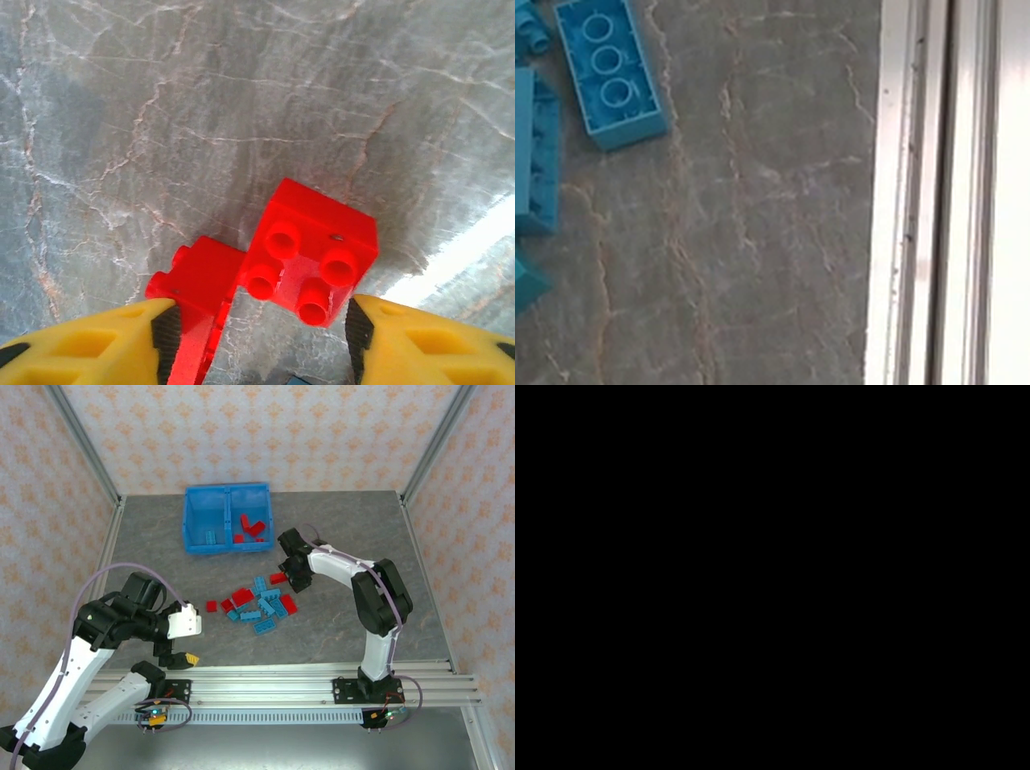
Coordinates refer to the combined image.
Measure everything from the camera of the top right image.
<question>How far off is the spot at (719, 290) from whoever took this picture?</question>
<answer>0.32 metres</answer>
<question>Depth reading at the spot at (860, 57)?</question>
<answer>0.35 metres</answer>
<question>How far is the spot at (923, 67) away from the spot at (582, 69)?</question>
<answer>0.15 metres</answer>
